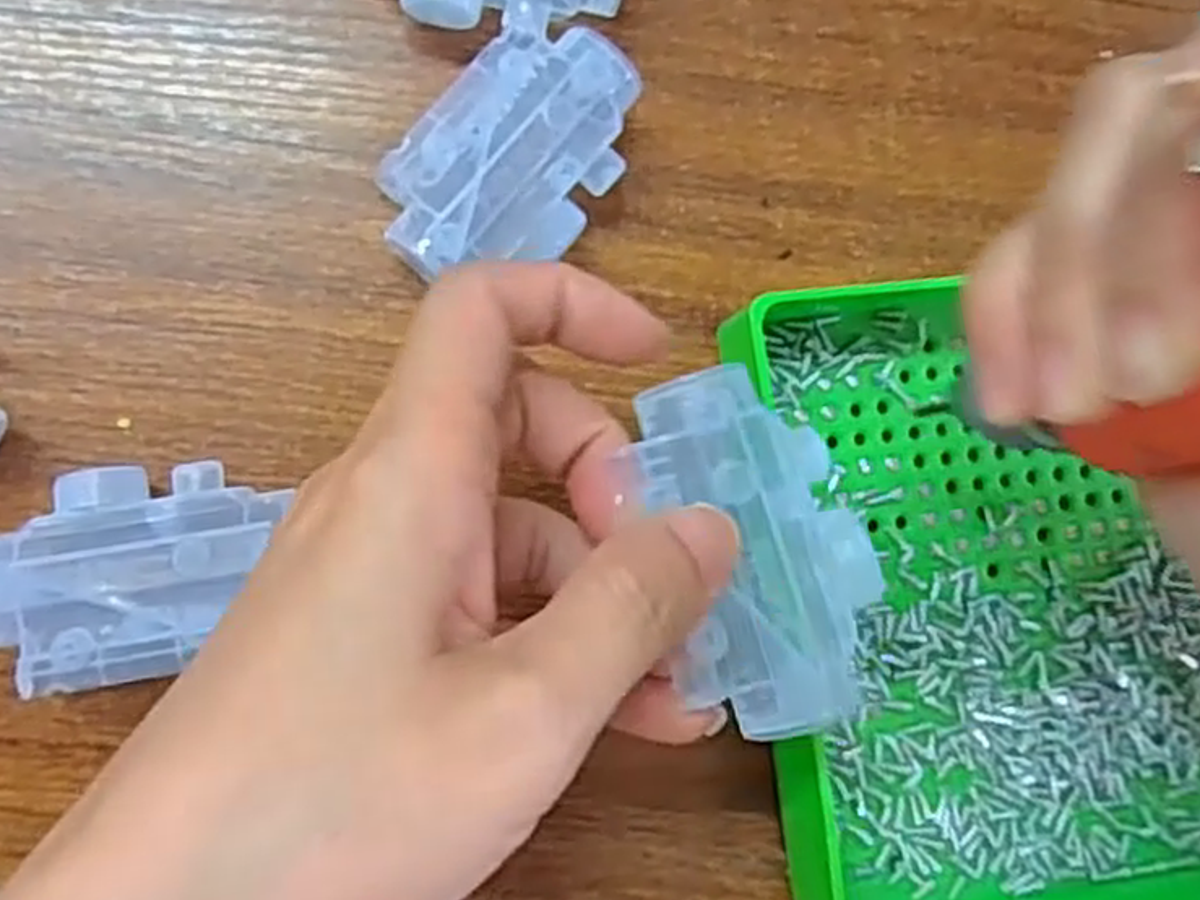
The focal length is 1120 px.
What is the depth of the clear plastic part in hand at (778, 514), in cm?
21.9
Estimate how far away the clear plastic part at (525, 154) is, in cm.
27.4
